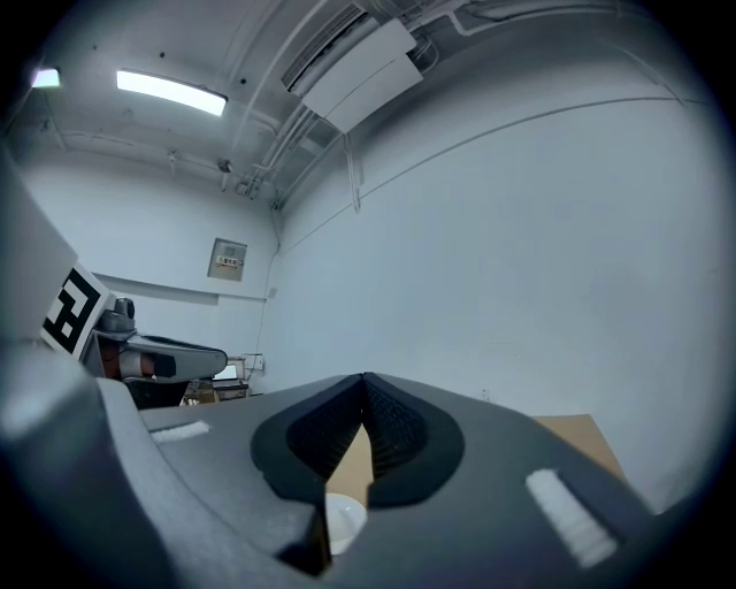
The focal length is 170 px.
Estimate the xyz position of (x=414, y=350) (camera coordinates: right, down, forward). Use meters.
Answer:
(0.227, 0.284, 0.796)

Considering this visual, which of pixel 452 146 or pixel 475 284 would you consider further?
pixel 452 146

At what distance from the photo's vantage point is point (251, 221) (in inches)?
80.42

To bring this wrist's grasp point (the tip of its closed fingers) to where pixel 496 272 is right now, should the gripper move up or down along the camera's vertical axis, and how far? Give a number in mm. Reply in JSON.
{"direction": "up", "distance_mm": 129}

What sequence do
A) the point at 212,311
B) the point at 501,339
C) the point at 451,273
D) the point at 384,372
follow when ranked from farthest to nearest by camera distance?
the point at 212,311 > the point at 384,372 > the point at 451,273 > the point at 501,339

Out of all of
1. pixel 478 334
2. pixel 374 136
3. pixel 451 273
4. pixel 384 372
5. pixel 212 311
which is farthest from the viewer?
pixel 212 311

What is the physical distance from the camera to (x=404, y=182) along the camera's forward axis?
0.972 m

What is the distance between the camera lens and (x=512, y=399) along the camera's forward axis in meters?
0.479

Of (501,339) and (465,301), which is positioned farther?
(465,301)

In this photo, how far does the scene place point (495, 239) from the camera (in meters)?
0.614

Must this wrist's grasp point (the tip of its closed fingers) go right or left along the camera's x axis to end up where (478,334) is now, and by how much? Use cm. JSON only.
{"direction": "right", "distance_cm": 45.3}

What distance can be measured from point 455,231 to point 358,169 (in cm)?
111.4

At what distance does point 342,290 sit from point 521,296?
40.12 inches

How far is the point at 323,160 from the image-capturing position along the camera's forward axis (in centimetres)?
168.1

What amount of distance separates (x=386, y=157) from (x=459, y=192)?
73.6 centimetres

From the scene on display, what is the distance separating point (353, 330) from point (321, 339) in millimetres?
363

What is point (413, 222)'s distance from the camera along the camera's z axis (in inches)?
35.35

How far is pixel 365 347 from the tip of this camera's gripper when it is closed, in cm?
93.7

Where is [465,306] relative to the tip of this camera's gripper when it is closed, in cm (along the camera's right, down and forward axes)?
(41.5, 1.1, 56.4)

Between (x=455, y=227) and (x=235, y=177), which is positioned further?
(x=235, y=177)

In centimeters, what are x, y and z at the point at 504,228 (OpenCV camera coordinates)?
(56.6, -26.0, 58.9)

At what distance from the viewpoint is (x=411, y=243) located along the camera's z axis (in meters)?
0.891

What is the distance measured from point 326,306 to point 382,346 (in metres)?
0.586

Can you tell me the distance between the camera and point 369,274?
3.471 feet

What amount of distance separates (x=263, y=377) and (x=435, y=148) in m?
2.824

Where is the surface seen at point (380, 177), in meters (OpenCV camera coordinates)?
(0.091, -0.812, 1.117)

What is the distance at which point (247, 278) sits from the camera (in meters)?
1.964
